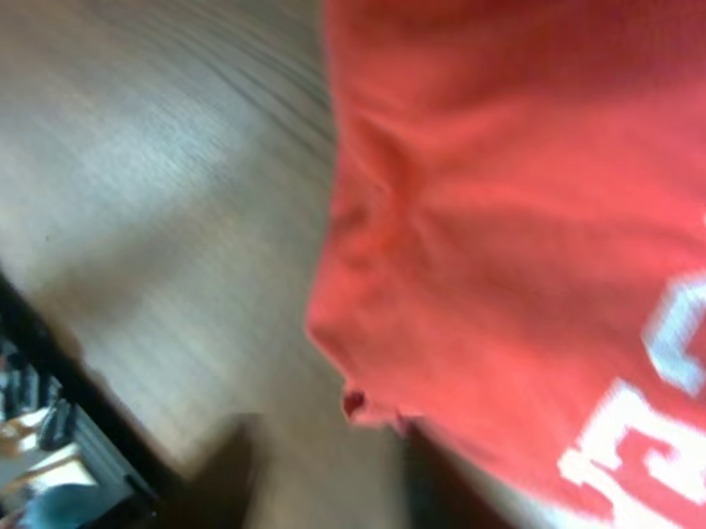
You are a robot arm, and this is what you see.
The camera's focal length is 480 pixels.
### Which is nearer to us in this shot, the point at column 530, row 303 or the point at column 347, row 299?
the point at column 530, row 303

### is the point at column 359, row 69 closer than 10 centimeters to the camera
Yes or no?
no

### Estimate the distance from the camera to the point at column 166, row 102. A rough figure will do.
~27 centimeters

